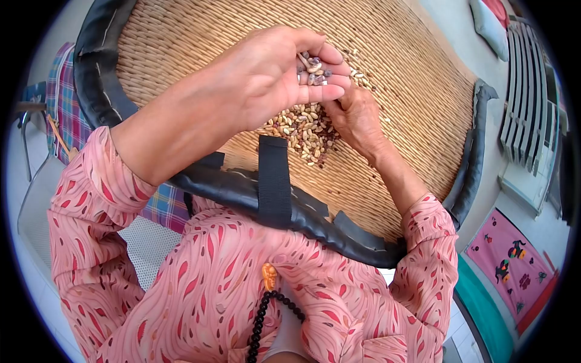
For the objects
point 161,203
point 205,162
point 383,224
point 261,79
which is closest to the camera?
point 261,79

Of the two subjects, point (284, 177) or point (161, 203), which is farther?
point (161, 203)

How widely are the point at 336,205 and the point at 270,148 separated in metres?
0.19

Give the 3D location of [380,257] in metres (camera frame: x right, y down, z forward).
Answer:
(0.131, 0.113, 0.231)

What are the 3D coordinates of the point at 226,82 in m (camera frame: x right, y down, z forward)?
(-0.034, -0.051, 0.085)

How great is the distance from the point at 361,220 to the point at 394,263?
0.359 feet

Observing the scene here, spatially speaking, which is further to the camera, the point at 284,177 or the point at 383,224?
the point at 383,224

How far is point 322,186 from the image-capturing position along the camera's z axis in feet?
1.08

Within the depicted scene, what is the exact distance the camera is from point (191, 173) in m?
0.15

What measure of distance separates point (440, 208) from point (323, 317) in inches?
8.14

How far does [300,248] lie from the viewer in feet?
0.64

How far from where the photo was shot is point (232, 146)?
0.855 feet

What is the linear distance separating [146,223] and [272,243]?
538 millimetres

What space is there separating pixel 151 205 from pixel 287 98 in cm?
50.7

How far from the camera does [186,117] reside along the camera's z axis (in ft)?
0.28

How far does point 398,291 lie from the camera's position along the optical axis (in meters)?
0.20

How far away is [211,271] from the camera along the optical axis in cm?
13.4

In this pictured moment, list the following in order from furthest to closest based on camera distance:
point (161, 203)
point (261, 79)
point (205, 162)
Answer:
point (161, 203) → point (205, 162) → point (261, 79)

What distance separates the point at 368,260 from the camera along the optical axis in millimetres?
223

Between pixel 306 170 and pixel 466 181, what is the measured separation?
13.64 inches

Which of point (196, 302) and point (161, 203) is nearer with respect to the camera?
point (196, 302)

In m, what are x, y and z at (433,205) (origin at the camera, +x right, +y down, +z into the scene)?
(0.191, 0.034, 0.195)

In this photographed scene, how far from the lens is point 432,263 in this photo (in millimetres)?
177
